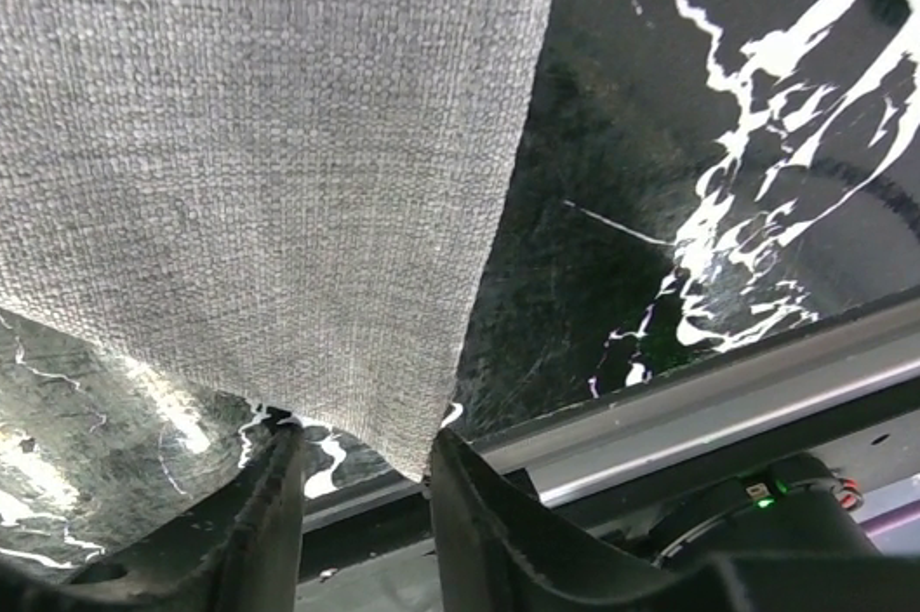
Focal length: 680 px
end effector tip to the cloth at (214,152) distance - 0.08 meters.
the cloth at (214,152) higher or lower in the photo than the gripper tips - Higher.
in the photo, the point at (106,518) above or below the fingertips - Below.
